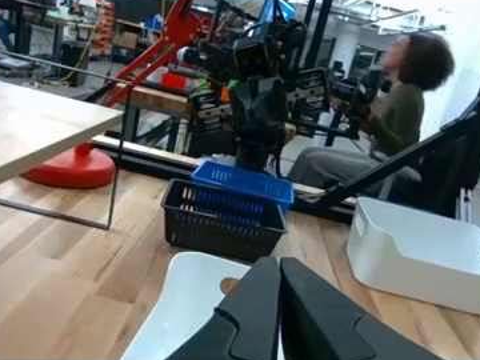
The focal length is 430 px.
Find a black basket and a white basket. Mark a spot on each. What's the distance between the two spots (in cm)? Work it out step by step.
Black basket: pixel (223, 222), depth ≈ 53.2 cm
White basket: pixel (412, 271), depth ≈ 54.5 cm
Offset in the image plane ≈ 24.7 cm
Depth offset = 54.5 - 53.2 = 1.3 cm
Total distance = √(offset in the image plane² + depth offset²) = √(24.7² + 1.3²) = 24.7 cm
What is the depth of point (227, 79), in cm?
69.3
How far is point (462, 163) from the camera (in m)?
0.751
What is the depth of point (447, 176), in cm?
77.5
